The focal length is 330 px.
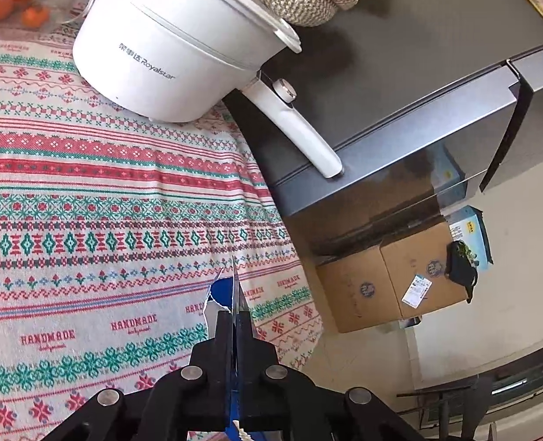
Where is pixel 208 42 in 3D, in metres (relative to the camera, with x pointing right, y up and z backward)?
(-0.054, 0.173, -0.234)

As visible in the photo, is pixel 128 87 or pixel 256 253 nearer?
pixel 128 87

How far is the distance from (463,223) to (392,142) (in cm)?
91.8

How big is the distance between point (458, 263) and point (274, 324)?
39.24 inches

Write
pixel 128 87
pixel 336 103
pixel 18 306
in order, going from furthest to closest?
pixel 336 103, pixel 128 87, pixel 18 306

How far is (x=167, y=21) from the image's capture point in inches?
8.31

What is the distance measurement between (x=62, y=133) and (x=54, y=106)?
40mm

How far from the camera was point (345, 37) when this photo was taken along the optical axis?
504 millimetres

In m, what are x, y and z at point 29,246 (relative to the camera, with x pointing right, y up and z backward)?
(-0.178, -0.013, -0.158)

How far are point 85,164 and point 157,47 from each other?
0.14 m

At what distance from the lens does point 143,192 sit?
26.7 centimetres

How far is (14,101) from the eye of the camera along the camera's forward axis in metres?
0.18

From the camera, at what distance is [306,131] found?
0.42m

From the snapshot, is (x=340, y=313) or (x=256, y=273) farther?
(x=340, y=313)

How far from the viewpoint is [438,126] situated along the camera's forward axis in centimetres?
41.4

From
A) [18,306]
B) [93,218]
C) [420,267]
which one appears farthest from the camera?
[420,267]

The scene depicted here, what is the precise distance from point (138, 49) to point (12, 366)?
29.8 centimetres

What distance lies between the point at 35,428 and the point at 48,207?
0.561 feet

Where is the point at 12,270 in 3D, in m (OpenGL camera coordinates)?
(-0.181, -0.029, -0.139)

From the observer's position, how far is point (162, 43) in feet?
0.75

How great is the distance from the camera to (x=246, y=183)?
416mm

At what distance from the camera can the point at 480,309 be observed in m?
2.16

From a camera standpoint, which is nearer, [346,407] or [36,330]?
[346,407]
